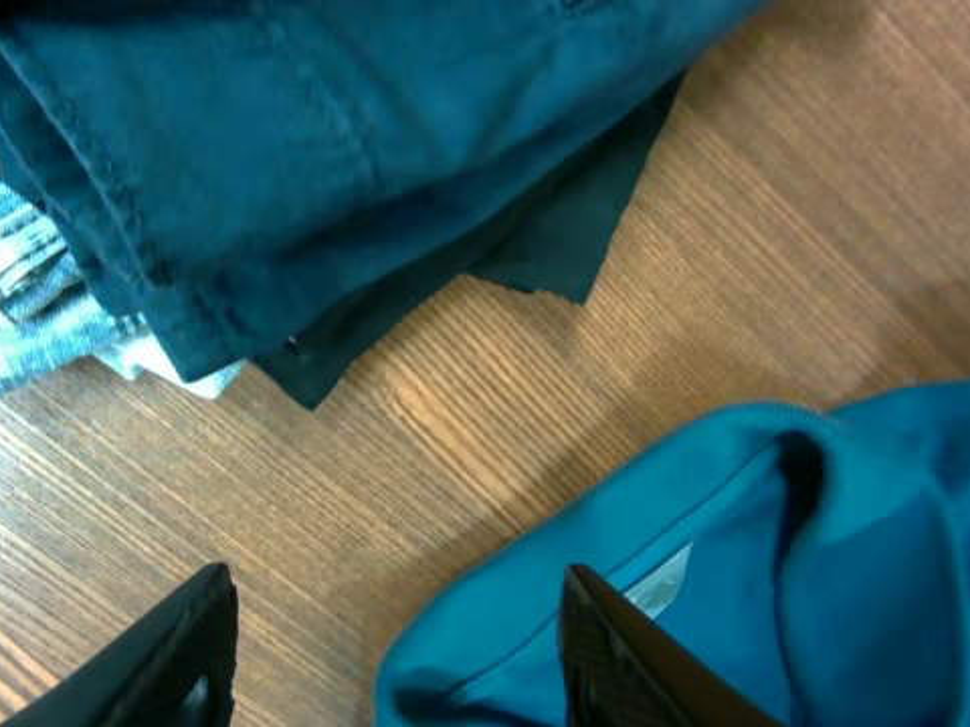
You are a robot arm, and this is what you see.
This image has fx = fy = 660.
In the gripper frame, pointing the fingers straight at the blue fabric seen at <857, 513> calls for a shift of 134 mm to the right and 51 mm down.
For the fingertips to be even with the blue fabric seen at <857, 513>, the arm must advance 82 mm.
